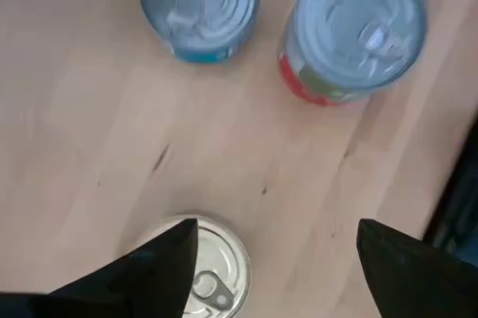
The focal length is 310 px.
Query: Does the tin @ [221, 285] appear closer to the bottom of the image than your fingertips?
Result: Yes.
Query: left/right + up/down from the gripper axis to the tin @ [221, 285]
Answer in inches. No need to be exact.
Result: 1 in to the left, 4 in down.
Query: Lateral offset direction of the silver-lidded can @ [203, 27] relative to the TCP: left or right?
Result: Left.
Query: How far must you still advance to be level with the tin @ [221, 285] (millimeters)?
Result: 83 mm.
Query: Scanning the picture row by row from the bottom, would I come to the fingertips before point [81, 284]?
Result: No.
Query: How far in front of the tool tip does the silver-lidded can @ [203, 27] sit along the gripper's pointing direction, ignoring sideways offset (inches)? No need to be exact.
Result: 6 in.
